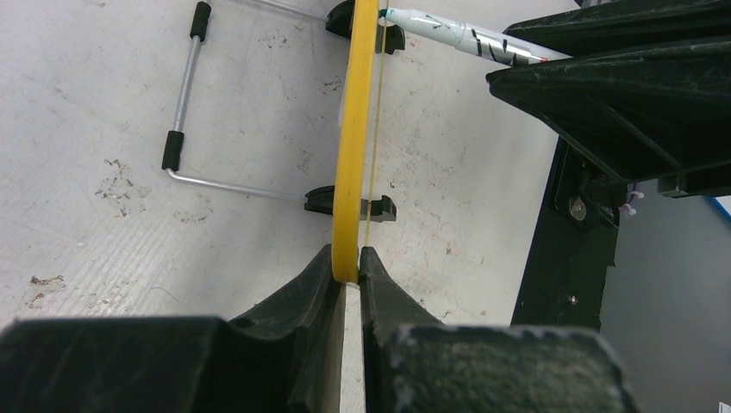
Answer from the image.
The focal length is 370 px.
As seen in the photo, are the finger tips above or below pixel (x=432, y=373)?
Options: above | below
above

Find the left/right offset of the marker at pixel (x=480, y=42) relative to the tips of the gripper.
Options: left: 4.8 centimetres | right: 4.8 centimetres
right: 4.8 centimetres

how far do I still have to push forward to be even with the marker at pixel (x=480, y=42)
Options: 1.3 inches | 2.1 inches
2.1 inches

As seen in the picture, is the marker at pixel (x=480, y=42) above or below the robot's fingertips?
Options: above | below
above

